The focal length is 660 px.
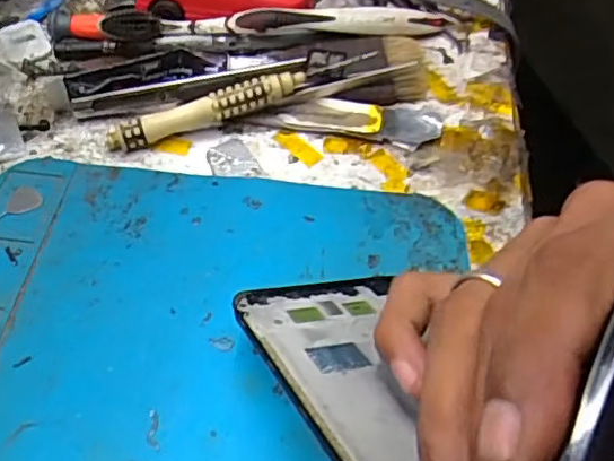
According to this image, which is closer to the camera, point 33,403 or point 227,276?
point 33,403

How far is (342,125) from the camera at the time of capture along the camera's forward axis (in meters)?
0.301

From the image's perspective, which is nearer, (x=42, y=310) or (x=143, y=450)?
(x=143, y=450)

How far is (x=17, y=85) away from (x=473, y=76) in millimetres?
233

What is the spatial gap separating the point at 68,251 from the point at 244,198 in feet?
0.249

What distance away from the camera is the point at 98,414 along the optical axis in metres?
0.212

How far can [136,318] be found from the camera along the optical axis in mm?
235

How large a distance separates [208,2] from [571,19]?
0.395 m

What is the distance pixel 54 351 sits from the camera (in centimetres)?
22.3

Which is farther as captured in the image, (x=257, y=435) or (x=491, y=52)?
(x=491, y=52)

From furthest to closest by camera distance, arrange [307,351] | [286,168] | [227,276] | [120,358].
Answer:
[286,168] → [227,276] → [120,358] → [307,351]

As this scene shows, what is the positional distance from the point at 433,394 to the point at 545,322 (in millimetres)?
37

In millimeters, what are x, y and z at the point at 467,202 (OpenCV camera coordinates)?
(64, -12, 284)

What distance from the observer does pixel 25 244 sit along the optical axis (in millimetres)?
252

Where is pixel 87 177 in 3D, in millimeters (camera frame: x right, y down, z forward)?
(-97, -23, 278)

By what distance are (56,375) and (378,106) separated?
18.6 centimetres

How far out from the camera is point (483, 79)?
13.29 inches

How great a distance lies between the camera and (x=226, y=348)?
23.1 cm

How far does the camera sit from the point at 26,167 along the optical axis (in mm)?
278

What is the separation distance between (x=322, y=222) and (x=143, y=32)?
5.31 inches

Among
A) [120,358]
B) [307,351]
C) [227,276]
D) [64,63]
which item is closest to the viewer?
[307,351]

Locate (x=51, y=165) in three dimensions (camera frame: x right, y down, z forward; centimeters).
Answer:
(-11.5, -2.9, 28.1)

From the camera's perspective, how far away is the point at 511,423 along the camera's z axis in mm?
124
